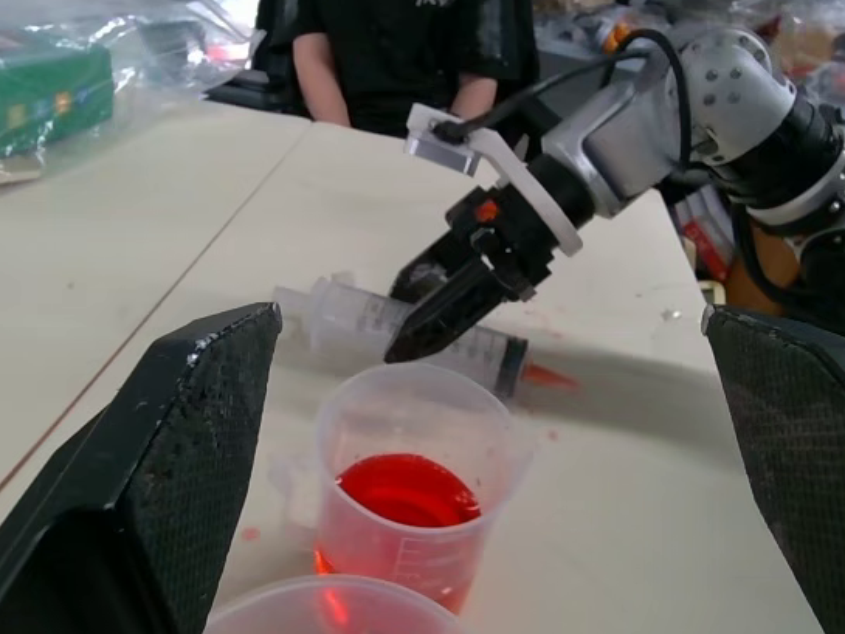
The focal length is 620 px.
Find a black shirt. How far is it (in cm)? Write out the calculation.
Position in the image: (411, 6)
Edge pixels: (290, 21), (512, 18)
Size in pixels = √((512 − 290)² + (21 − 18)²) = 222 px
Actual size ≈ 38.4 cm
Depth = focal length × actual size ÷ size in pixels = 620 × 38.4 ÷ 222 = 107.2 cm
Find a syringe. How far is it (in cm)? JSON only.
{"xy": [346, 320], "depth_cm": 36.0}
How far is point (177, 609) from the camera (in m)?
0.07
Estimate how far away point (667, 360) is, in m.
0.42
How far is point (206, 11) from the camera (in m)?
0.66
